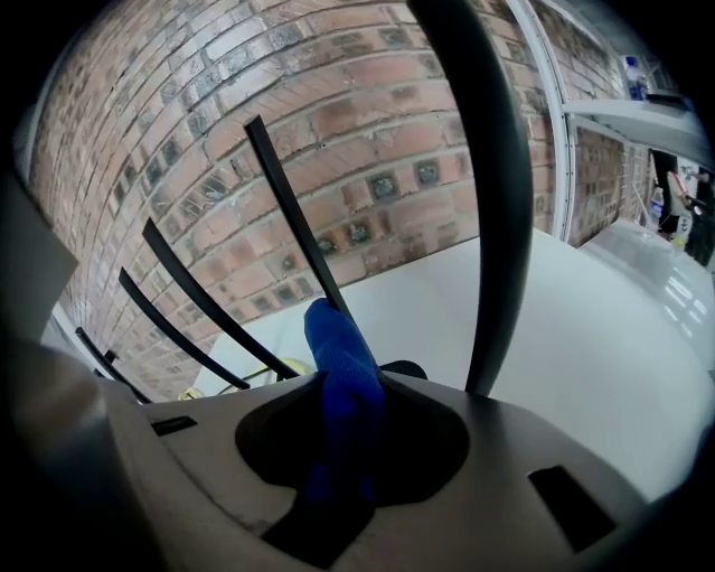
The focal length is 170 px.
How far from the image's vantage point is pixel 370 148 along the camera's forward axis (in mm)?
220

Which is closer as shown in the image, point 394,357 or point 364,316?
point 394,357

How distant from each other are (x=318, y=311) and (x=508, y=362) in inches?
7.65

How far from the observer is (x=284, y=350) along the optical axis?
0.865 feet

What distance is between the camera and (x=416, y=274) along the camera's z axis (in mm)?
295

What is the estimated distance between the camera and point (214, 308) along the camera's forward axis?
0.110 meters

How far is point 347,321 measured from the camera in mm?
109

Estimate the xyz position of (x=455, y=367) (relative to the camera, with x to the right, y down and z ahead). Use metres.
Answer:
(0.104, 0.086, 0.154)

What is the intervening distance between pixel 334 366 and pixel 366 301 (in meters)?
0.208

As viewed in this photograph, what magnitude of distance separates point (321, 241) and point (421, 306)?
20.1 cm

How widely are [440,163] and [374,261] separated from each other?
216 millimetres

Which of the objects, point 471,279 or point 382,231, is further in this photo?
point 382,231

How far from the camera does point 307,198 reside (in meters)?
0.253

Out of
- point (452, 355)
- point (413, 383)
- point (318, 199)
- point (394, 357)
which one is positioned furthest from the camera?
point (318, 199)

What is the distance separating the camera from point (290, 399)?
0.209 feet

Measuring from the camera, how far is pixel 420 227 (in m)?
0.299

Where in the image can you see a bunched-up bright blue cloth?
(336, 348)

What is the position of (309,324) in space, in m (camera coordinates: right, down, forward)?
(-0.035, 0.027, 0.118)
